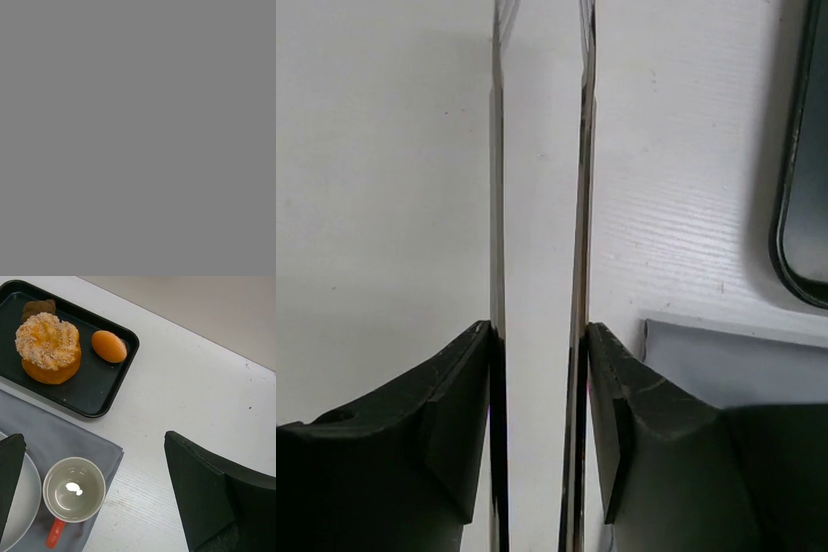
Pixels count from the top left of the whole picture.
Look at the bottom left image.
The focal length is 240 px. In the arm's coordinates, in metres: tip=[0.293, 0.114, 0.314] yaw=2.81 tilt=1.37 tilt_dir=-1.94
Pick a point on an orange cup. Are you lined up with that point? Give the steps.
Orange cup: at (74, 489)
Spot straight below the gripper: (71, 494)
Error right in the image: about 0.004 m
Error up in the image: about 0.008 m
Image right, in the arm's axes = (cos(yaw), sin(yaw)) = (cos(2.81), sin(2.81)) = (-0.946, 0.326)
Image up, in the arm's axes = (-sin(yaw), cos(yaw)) = (-0.326, -0.946)
Move = error right * image right + error up * image up = 0.004 * (-0.946, 0.326) + 0.008 * (-0.326, -0.946) = (-0.006, -0.006) m
Target = tip + move = (0.293, 0.114) + (-0.006, -0.006) = (0.287, 0.108) m
Distance to move = sqrt((-0.006)^2 + (-0.006)^2) = 0.008 m
Lined up (within 0.02 m)? 0.008 < 0.02, so yes
